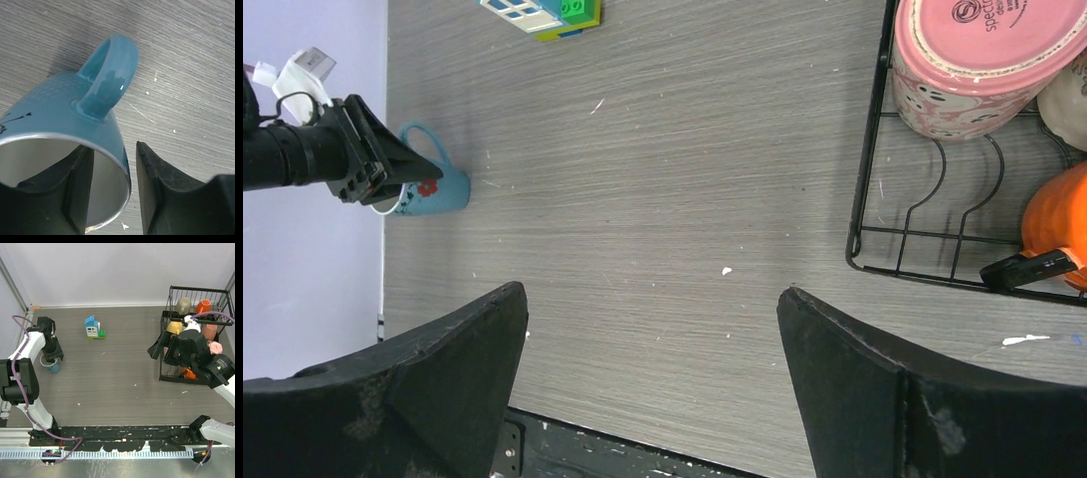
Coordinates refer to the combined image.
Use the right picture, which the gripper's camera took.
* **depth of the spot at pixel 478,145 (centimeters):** 59.1
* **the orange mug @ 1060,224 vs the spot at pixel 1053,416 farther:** orange mug @ 1060,224
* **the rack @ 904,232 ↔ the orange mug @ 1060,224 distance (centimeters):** 11.5
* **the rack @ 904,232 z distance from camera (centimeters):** 34.0
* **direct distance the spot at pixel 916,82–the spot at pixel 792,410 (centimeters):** 28.6
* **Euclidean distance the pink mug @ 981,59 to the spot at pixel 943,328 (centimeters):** 21.1
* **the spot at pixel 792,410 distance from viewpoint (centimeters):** 38.9
